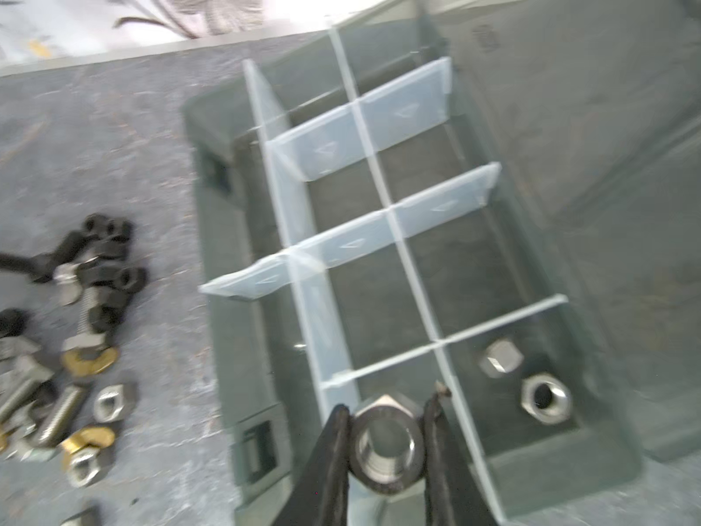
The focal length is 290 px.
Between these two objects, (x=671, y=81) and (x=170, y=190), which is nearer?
(x=671, y=81)

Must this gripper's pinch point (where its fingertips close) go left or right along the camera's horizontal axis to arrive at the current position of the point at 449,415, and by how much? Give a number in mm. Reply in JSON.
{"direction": "right", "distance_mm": 50}

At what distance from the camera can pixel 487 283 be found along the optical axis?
0.188m

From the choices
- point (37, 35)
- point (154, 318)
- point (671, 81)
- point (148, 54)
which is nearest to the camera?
point (671, 81)

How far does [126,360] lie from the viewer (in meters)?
0.273

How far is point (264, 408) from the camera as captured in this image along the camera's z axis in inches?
8.27

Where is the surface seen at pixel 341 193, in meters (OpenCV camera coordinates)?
(-0.005, -0.052, 0.237)

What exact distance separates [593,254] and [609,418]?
9.5 cm

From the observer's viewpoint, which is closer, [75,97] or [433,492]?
[433,492]

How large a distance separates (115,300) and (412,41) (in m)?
0.313

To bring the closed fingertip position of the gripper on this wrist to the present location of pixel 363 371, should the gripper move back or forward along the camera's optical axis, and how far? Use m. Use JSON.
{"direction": "forward", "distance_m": 0.054}

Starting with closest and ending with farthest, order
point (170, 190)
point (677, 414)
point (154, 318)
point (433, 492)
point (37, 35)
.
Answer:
point (433, 492) → point (677, 414) → point (154, 318) → point (170, 190) → point (37, 35)

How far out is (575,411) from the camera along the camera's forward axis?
15.7 cm

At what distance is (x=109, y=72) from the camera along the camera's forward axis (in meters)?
0.369

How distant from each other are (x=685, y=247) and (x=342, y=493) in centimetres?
23.2

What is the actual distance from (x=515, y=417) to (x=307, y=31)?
364mm

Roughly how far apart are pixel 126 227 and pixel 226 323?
0.168m

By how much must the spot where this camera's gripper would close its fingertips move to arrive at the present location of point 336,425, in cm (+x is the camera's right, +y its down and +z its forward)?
(-1.4, -0.6, -1.2)

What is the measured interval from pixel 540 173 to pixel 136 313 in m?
0.342

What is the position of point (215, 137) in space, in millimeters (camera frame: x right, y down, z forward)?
(-112, -100, 263)

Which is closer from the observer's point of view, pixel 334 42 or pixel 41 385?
pixel 334 42

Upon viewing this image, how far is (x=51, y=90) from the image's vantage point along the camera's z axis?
1.287ft

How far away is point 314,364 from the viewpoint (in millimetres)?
159

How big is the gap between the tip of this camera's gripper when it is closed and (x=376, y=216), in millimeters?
99

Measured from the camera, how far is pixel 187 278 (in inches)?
10.69

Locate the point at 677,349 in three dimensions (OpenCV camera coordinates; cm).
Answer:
(18.9, 4.7, 15.2)

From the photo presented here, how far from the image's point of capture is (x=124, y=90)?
353 mm
